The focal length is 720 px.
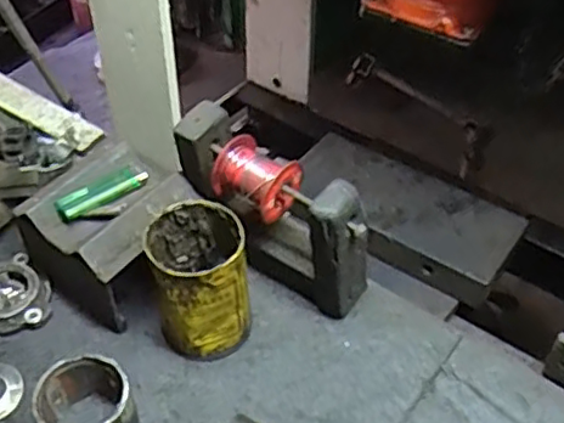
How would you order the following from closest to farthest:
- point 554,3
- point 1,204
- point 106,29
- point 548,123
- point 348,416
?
1. point 348,416
2. point 1,204
3. point 554,3
4. point 106,29
5. point 548,123

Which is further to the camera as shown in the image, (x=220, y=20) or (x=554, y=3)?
(x=220, y=20)

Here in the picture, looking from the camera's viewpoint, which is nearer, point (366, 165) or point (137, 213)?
point (137, 213)

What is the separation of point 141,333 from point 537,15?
0.54m

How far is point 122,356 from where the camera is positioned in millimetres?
592

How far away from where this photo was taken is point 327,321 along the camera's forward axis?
24.51 inches

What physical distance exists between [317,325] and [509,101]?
177.2cm

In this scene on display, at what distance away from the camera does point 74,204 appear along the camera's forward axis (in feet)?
1.95

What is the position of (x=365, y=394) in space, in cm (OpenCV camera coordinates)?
(6.7, 14.7, 58.1)

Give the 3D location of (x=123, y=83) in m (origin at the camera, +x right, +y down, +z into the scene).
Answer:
(-0.201, -0.162, 0.910)

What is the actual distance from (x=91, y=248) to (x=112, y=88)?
0.43 meters

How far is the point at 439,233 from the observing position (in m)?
0.91

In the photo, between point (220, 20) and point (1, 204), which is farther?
point (220, 20)

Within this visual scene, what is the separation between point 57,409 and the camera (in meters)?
0.56

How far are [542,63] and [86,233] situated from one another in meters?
0.57

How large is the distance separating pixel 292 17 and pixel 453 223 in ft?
1.36

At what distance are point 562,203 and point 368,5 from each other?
1.92 metres

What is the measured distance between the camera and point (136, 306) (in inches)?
24.98

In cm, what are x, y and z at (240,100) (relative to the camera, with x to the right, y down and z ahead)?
(-7.3, -19.2, 124.7)

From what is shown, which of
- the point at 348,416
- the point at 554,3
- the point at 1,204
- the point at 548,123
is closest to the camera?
the point at 348,416

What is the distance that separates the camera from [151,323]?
0.62 m

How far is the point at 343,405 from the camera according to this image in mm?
575

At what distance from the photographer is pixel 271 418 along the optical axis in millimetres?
566
